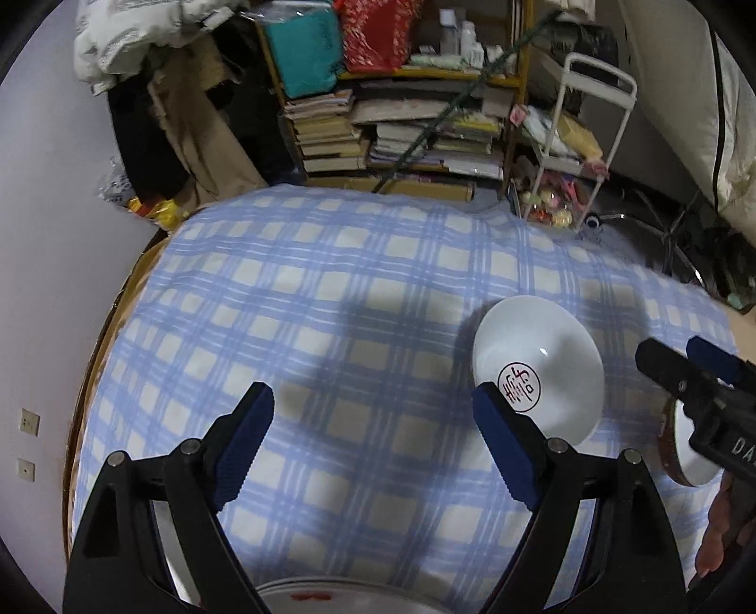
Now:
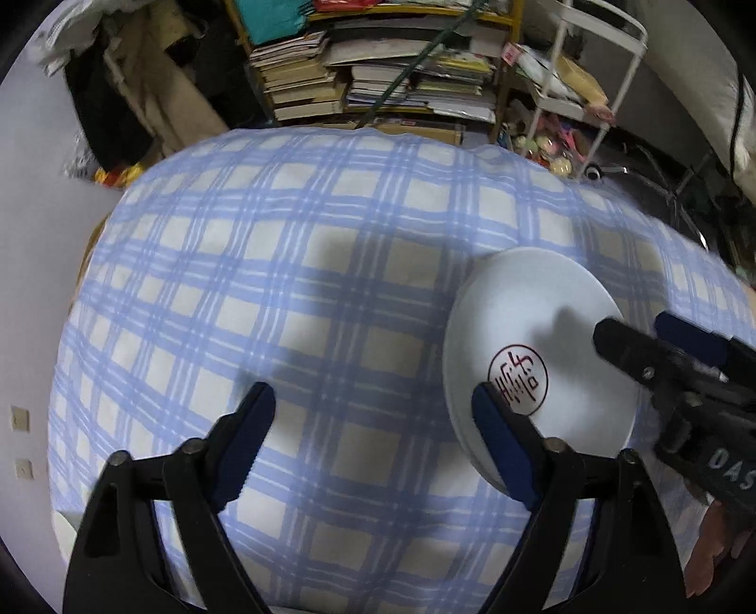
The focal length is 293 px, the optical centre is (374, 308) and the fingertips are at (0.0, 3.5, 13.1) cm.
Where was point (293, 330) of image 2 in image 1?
[361, 352]
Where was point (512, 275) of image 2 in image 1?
[513, 314]
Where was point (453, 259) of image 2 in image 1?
[472, 304]
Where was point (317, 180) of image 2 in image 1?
[371, 242]
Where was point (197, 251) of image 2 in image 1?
[270, 289]
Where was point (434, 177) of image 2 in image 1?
[458, 243]
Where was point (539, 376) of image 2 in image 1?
[534, 384]
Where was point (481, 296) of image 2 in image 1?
[492, 327]
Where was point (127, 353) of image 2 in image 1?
[199, 366]
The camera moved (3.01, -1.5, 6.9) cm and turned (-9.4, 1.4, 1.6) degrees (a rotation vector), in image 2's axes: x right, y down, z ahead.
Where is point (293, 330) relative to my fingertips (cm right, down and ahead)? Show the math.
Match in image 1: (361, 352)
Lens distortion: small
Corrected for the turn = (361, 352) rotated by (9.4, -1.4, -1.6) degrees = (355, 304)
Shift in x = 355 - 293 = 62 px
Pixels from centre = 355 - 374 = -19 px
Depth = (focal length * move right - pixels from centre * move ahead) / shift = (293 * 3.01 - (-19) * 6.9) / 62 = (881.93 - (-131.1)) / 62 = 1013.03 / 62 = 16.3 cm
Right of the camera = (x - centre x) * depth / focal length = (293 - 374) * 16.3 / 293 = -4.5 cm
Down from the camera = (y - centre y) * depth / focal length = (330 - 308) * 16.3 / 293 = 1.2 cm
From the fingertips = (right, down, depth) - fingertips = (-4.5, 1.2, 16.3) - (0.0, 3.5, 13.1) = (-4.5, -2.3, 3.2) cm
Between the fingers? no
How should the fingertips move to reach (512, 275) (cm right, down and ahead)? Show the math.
Match in image 1: (513, 314)
Lens distortion: too large to triangulate
Depth ≈ 12.5 cm
Right of the camera ≈ 6.5 cm
Down from the camera ≈ -1.5 cm
From the fingertips = (right, down, depth) - fingertips = (6.5, -1.5, 12.5) - (0.0, 3.5, 13.1) = (6.5, -5.0, -0.6) cm
Between the fingers? no
